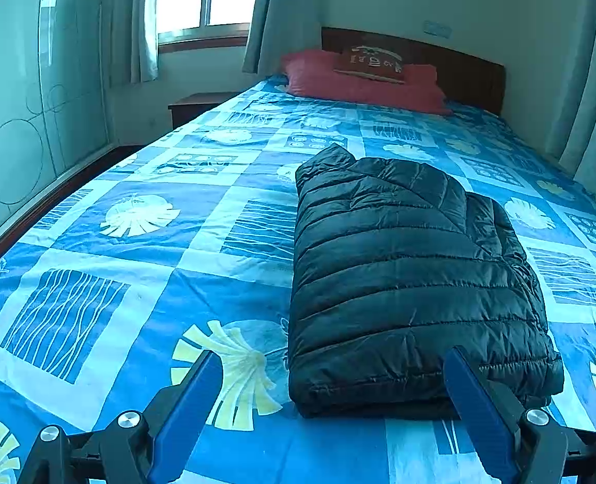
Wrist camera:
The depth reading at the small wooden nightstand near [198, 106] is 164.5 centimeters.
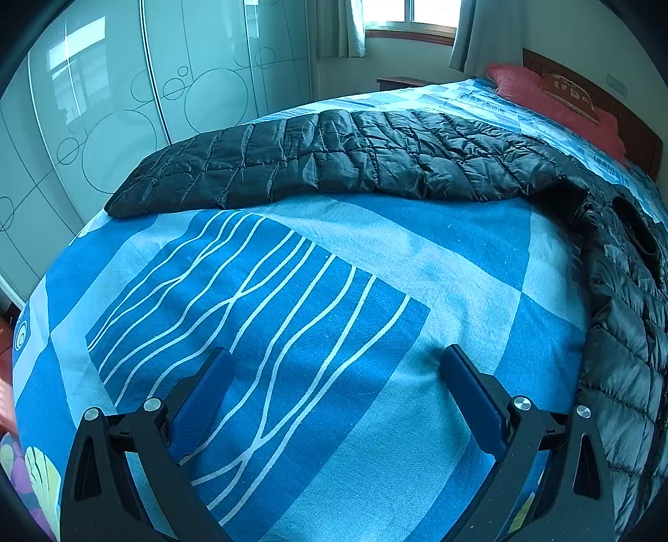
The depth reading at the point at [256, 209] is 17.4 centimeters.
